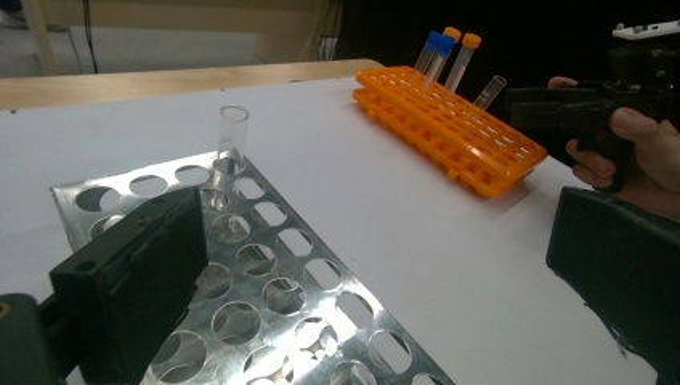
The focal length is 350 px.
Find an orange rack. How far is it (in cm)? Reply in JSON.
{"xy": [488, 156], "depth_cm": 37.5}
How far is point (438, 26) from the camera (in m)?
1.254
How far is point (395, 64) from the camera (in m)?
1.449
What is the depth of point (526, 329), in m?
0.271
